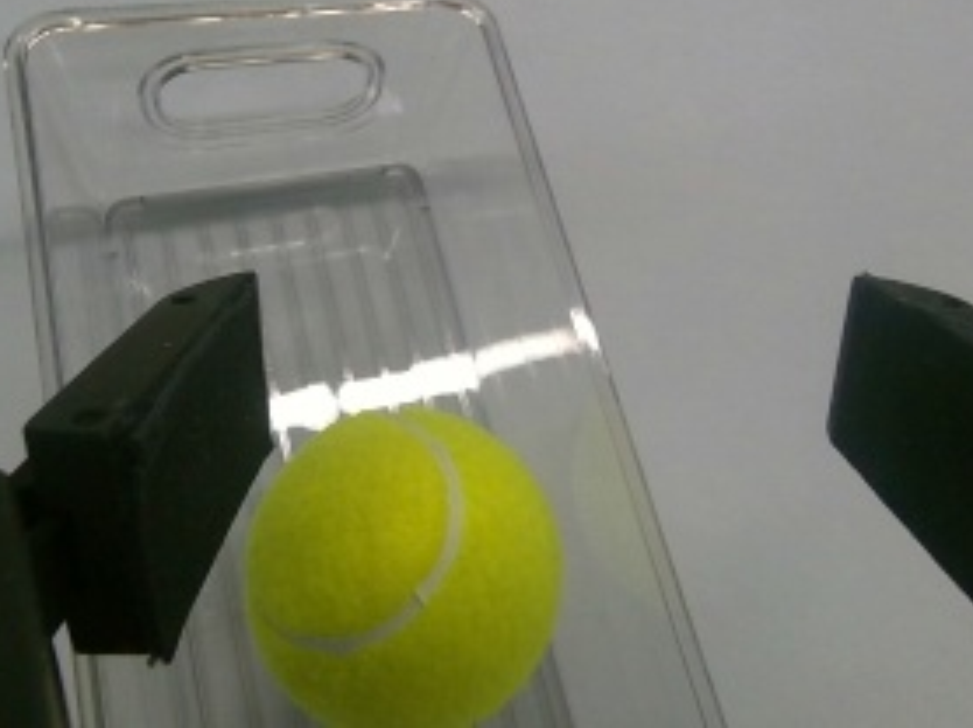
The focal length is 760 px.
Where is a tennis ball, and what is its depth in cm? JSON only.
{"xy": [404, 568], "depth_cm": 13.2}
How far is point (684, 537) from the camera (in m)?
0.223
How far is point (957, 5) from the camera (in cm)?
32.7
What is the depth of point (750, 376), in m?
0.245
